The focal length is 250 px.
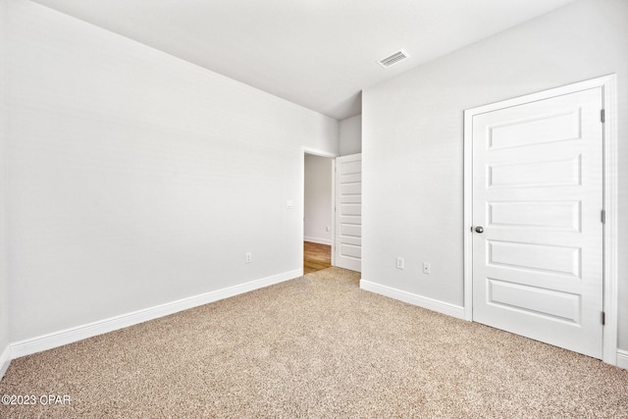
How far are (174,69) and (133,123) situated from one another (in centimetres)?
74

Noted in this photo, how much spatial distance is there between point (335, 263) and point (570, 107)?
3511 millimetres

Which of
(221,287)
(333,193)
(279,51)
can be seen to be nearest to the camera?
(279,51)

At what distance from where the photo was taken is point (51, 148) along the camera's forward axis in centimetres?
196

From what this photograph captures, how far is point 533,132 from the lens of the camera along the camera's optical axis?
2.08 metres

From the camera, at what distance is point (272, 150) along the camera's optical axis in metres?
3.49

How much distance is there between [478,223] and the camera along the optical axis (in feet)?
7.81

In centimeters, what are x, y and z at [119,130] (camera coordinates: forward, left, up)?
(227, 178, 72)

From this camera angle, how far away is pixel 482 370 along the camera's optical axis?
170 cm

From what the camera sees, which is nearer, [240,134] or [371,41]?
[371,41]

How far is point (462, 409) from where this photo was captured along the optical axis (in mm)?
1372

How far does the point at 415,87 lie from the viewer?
2.83 meters

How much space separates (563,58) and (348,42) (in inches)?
68.0

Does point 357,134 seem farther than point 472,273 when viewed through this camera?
Yes

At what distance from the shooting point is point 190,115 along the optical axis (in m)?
2.71

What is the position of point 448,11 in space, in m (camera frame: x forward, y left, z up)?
(1.99, -1.08, 1.58)

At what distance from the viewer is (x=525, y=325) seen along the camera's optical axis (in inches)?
83.8

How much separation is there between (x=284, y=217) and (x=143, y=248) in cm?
176

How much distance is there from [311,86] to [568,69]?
2.46 meters

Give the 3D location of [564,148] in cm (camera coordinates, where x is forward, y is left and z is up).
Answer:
(194, -195, 47)

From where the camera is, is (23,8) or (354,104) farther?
(354,104)

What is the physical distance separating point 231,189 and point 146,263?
3.84 feet

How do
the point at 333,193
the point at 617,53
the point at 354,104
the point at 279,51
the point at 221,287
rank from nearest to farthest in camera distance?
the point at 617,53 < the point at 279,51 < the point at 221,287 < the point at 354,104 < the point at 333,193
